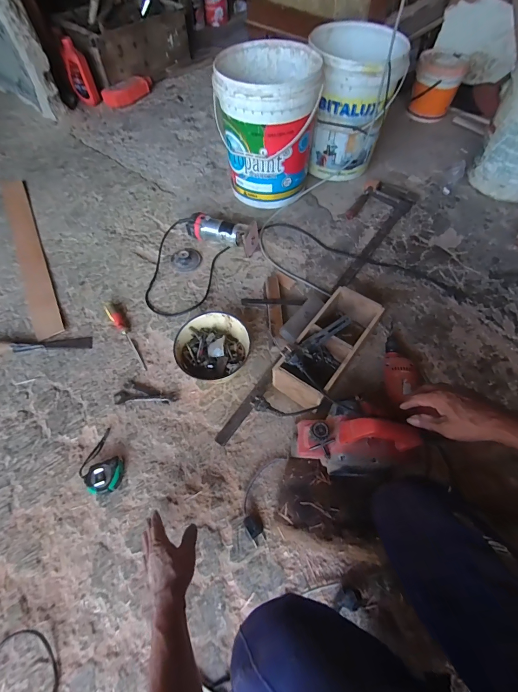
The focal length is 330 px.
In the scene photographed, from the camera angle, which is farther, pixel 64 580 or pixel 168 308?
pixel 168 308

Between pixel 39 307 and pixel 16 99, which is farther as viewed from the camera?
pixel 16 99

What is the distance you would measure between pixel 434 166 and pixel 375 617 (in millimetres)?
1434

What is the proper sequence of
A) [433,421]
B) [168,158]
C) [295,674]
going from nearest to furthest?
1. [295,674]
2. [433,421]
3. [168,158]

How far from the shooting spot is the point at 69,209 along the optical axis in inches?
44.83

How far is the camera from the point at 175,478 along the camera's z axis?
72.3 cm

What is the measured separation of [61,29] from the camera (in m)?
1.38

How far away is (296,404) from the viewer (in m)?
0.80

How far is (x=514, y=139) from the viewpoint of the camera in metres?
1.03

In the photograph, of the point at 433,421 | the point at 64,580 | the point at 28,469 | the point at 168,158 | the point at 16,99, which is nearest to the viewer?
the point at 433,421

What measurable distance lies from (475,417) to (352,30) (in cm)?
123.7

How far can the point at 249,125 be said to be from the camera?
935mm

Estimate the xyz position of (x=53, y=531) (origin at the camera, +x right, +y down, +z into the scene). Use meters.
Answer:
(-0.412, 0.370, 0.662)

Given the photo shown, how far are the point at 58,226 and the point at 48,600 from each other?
1036 millimetres

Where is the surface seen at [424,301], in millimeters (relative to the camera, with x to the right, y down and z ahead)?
(477, -129, 955)

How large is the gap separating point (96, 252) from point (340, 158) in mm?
871

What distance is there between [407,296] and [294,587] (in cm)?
78.0

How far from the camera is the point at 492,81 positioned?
144.1cm

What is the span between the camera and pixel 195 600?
605mm

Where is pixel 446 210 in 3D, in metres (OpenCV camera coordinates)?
(0.651, -0.470, 1.148)

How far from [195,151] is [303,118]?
0.58 meters

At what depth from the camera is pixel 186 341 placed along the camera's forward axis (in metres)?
0.81

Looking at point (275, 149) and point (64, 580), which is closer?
point (64, 580)
